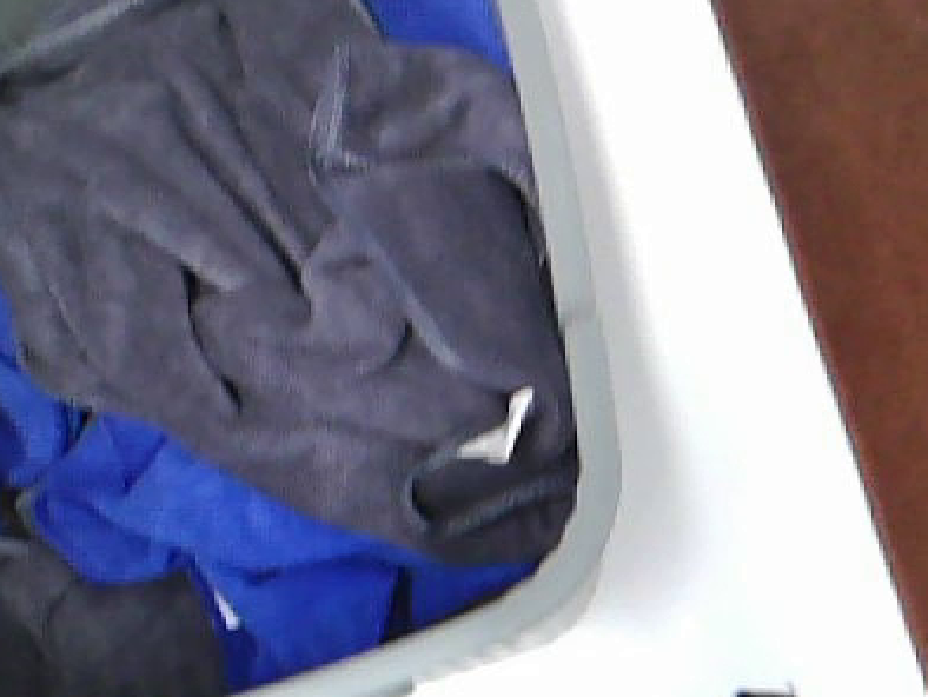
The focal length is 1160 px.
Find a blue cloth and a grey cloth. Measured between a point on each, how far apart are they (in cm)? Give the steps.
Blue cloth: pixel (130, 507), depth ≈ 41.8 cm
Grey cloth: pixel (250, 213), depth ≈ 42.0 cm
Offset across the image ≈ 11.4 cm
Depth offset = 42.0 - 41.8 = 0.2 cm
Total distance = √(offset across the image² + depth offset²) = √(11.4² + 0.2²) = 11.4 cm
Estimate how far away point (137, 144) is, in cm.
42.6
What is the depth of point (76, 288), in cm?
40.9
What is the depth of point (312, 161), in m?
0.437
